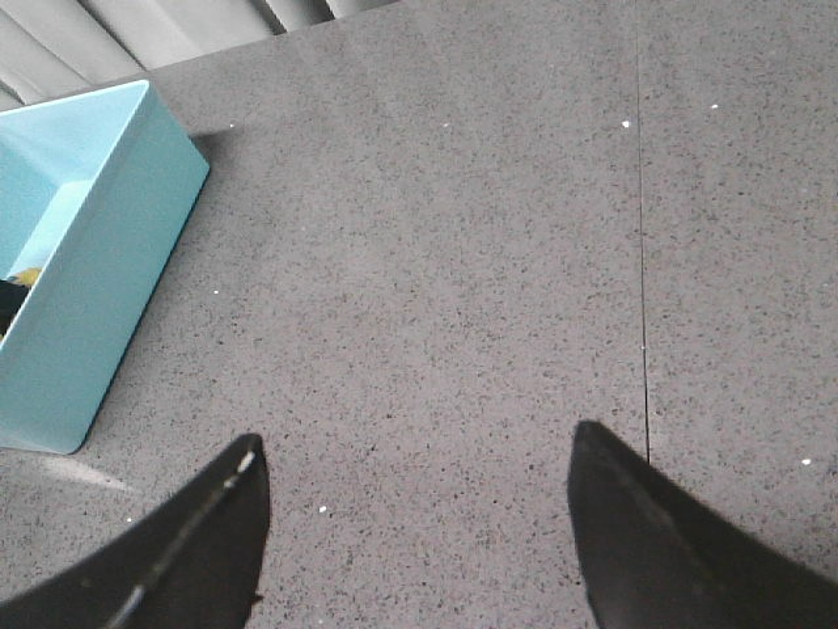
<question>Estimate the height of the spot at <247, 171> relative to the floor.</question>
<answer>Its height is 0.0 cm.</answer>
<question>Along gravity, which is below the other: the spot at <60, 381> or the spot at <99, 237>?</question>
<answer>It's the spot at <60, 381>.</answer>
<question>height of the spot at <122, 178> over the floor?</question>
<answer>Its height is 8.3 cm.</answer>
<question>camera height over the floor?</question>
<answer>The camera is at 35.7 cm.</answer>
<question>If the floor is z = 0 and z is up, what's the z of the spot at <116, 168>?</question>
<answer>It's 9.2 cm up.</answer>
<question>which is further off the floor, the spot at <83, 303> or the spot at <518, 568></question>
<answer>It's the spot at <83, 303>.</answer>
